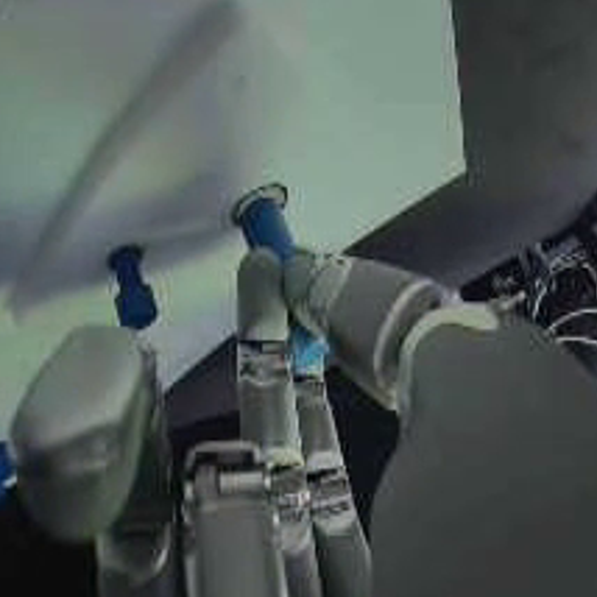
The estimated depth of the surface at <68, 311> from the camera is 5.2 inches.
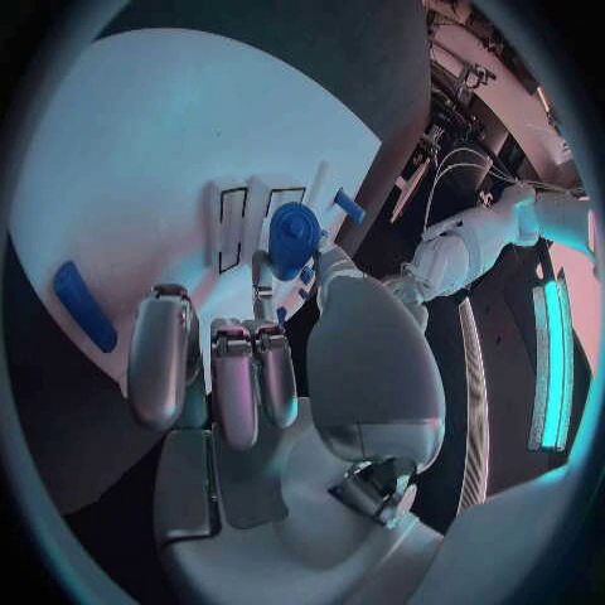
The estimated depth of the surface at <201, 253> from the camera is 4.3 inches.
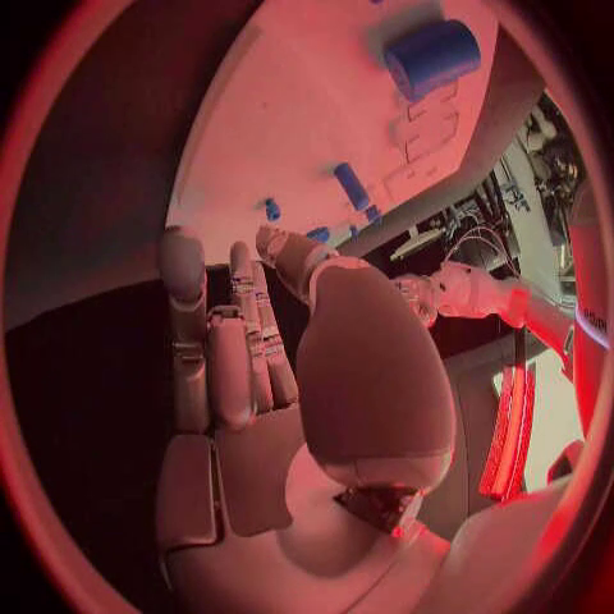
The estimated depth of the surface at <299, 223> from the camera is 9.3 inches.
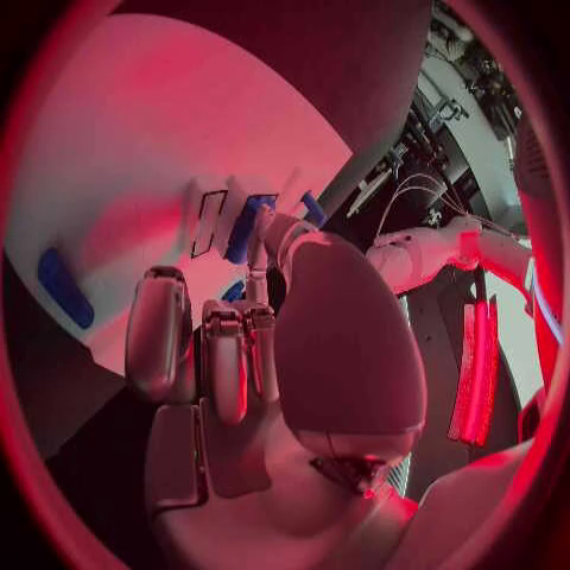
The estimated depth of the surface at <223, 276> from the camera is 9.5 inches.
